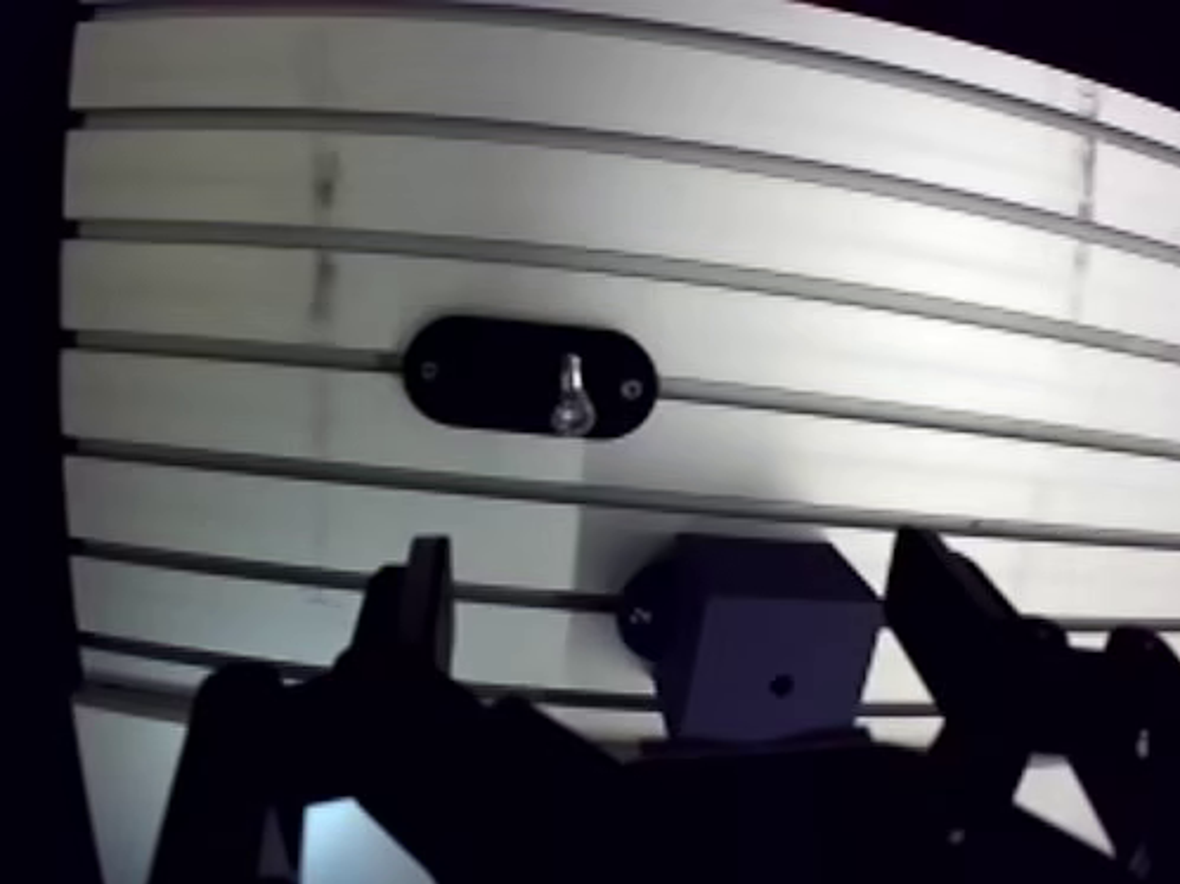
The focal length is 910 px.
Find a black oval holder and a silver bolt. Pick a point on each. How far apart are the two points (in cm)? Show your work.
Black oval holder: pixel (464, 374), depth ≈ 36.6 cm
Silver bolt: pixel (568, 393), depth ≈ 35.1 cm
Offset across the image ≈ 4.2 cm
Depth offset = 36.6 - 35.1 = 1.5 cm
Total distance = √(offset across the image² + depth offset²) = √(4.2² + 1.5²) = 4.5 cm
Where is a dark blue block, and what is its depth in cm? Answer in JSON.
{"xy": [760, 651], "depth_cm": 33.2}
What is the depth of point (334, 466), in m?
0.394
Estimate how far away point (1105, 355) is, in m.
0.372
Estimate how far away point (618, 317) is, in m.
0.371
